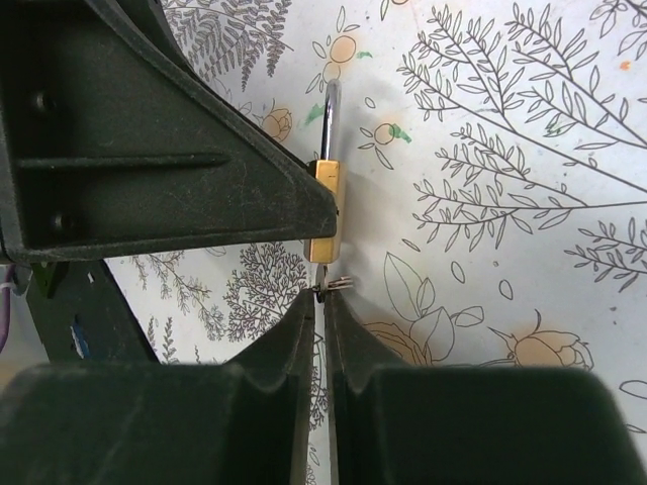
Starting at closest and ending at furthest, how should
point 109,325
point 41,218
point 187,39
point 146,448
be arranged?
point 146,448 → point 41,218 → point 187,39 → point 109,325

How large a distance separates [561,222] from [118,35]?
128mm

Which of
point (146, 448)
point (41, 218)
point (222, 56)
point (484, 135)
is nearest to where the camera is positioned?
point (146, 448)

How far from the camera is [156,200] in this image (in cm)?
10.9

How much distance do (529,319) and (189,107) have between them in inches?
4.44

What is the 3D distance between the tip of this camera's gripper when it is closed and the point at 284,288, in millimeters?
30

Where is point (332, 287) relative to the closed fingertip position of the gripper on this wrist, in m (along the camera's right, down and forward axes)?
(0.005, -0.004, 0.004)

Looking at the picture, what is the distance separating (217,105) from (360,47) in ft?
0.253

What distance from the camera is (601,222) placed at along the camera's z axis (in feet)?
0.345

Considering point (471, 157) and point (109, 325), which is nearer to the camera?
point (471, 157)

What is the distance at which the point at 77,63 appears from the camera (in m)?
0.100

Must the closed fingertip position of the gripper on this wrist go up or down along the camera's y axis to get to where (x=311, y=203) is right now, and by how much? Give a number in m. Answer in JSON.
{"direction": "up", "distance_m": 0.031}

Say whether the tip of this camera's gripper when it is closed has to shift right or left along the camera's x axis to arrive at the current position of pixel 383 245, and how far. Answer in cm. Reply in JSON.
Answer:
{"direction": "right", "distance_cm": 2.3}

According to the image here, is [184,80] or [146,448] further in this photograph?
[184,80]

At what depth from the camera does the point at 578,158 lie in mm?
109

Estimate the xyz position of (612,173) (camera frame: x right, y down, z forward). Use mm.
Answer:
(76, -20, 104)

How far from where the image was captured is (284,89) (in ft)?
0.587

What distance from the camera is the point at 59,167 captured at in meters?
0.098

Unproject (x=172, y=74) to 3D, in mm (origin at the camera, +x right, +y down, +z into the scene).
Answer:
(-38, -44, 100)

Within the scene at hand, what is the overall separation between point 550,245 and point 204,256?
16.1 centimetres

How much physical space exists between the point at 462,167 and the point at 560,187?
29 mm

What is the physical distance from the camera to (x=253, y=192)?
0.366ft

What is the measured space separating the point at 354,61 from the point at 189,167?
8.5 centimetres

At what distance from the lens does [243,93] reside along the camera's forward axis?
0.197 meters

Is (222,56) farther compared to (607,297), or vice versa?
(222,56)

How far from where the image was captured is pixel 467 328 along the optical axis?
126mm

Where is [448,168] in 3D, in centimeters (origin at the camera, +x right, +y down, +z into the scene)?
(4.1, -2.6, 13.2)
